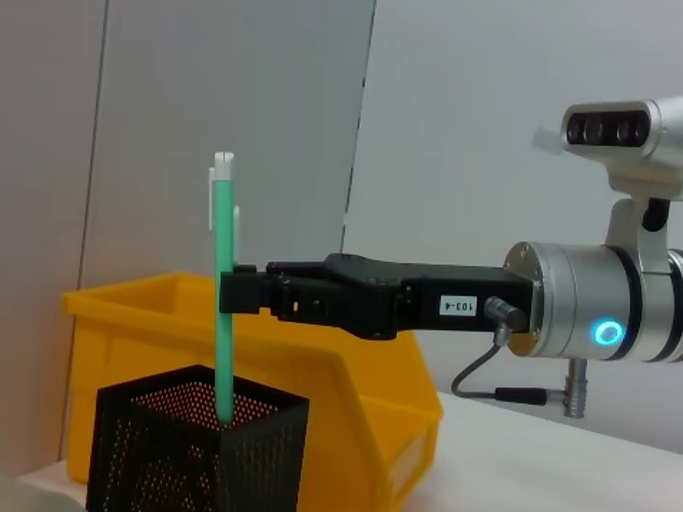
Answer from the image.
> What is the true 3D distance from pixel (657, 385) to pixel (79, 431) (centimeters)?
approximately 54.5 centimetres
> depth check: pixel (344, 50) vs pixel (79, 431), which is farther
pixel (344, 50)
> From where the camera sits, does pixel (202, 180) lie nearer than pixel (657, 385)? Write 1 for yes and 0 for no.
1
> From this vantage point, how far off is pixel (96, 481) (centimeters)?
approximately 39.6 centimetres
